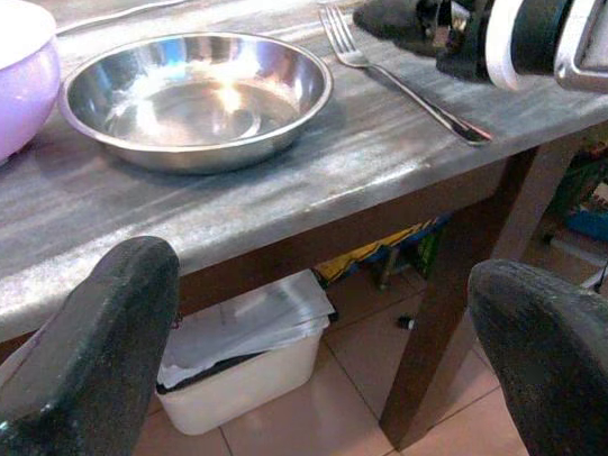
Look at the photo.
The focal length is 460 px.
Question: How far does the camera sit from point <472, 408>, in cm? Just the number.
Answer: 90.9

Question: How far does point <183, 45> lie from the point of view of this shot, in cm? Just the number.
Answer: 31.7

Question: depth of point <79, 347>
Report lengths in cm. Just the number.
Answer: 6.1

Question: what is distance of point <516, 111> to the camera
Report lengths in cm. Just the number.
Answer: 30.8

Question: Depth difference? point <451, 147> vs. point <556, 339>. Report lengths in cm. Just the number.
Answer: 20.5

Question: Give the depth of point <214, 75> relative to the camera. Report lengths in cm. Just the number.
Answer: 31.4

Question: Kindly provide the distance between point <451, 147> and point <214, 75>. Report lengths in cm. Just the number.
Answer: 16.4

